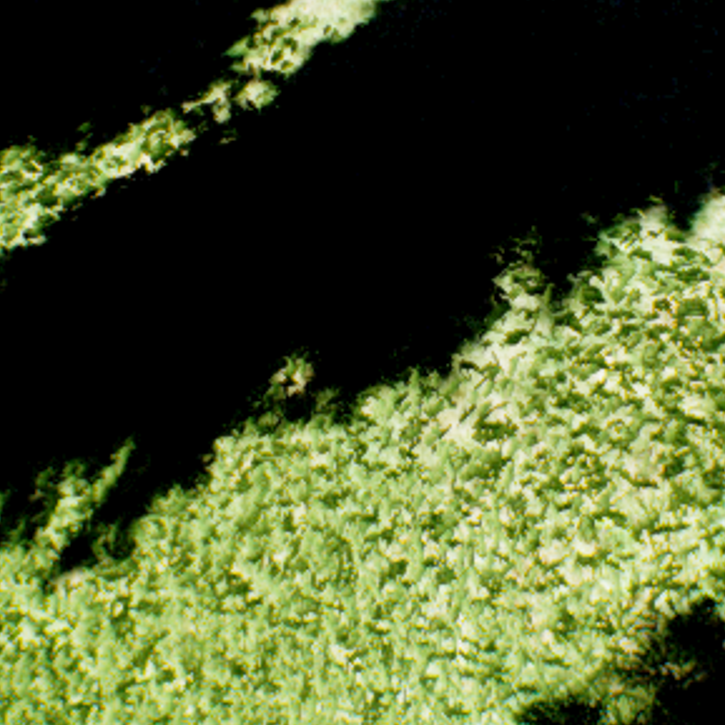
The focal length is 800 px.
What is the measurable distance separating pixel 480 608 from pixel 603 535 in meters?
0.59

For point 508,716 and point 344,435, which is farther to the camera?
point 344,435

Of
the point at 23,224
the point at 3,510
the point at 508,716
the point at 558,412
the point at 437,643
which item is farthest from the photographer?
the point at 23,224

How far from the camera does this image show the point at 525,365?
3864 millimetres

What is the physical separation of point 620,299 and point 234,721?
248cm

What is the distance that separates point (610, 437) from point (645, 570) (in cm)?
54

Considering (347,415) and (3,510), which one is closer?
(347,415)

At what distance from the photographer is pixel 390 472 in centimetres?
383

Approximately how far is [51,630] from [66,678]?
0.30 m

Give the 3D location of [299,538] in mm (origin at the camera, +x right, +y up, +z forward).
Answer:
(-269, -769, 3871)

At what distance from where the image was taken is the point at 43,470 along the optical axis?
4.62 metres

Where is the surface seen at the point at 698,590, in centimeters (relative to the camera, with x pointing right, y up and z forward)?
(132, -87, 322)

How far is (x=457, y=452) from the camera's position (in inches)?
149

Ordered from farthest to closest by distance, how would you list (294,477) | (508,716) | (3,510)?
(3,510) > (294,477) > (508,716)

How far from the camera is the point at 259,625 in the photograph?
378cm

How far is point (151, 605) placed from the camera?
3.98 metres

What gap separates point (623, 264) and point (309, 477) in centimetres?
182

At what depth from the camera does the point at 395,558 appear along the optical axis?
373 centimetres

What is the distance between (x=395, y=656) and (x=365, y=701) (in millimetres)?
197

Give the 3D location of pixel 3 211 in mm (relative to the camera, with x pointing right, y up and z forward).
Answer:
(-2519, 1094, 5780)

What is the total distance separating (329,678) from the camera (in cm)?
359

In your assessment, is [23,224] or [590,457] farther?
[23,224]

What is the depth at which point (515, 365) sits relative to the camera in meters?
3.85
